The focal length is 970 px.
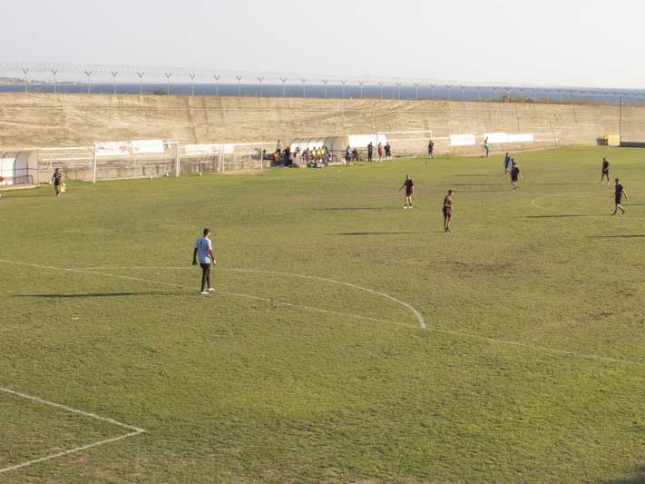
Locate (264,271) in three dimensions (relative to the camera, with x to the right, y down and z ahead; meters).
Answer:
(-1.59, 0.81, 28.16)

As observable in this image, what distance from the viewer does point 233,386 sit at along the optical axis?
17.5m

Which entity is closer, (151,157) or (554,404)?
(554,404)

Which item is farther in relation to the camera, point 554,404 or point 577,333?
point 577,333

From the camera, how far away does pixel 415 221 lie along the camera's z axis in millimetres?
38668

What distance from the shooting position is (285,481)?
13.2 meters

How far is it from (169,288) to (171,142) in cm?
4260

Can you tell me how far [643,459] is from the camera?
13503 millimetres

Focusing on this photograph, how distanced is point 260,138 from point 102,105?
1277 cm

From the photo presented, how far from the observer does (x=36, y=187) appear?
5484 centimetres

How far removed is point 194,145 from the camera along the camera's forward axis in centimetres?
7011

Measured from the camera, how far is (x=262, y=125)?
77399 millimetres

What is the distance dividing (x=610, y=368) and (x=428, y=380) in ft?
11.5

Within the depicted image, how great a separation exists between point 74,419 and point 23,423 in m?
0.74

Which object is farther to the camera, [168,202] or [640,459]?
[168,202]

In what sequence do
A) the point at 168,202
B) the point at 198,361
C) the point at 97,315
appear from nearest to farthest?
the point at 198,361
the point at 97,315
the point at 168,202

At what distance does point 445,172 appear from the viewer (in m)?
62.7

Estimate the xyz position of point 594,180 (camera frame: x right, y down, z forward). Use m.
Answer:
(16.13, -3.61, 56.38)

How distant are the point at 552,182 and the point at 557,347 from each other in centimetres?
3690

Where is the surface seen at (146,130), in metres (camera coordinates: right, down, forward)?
(-12.38, -8.03, 71.01)

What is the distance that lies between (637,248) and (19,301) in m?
18.8

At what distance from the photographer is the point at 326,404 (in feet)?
53.6

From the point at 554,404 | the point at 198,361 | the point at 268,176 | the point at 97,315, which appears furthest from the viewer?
the point at 268,176
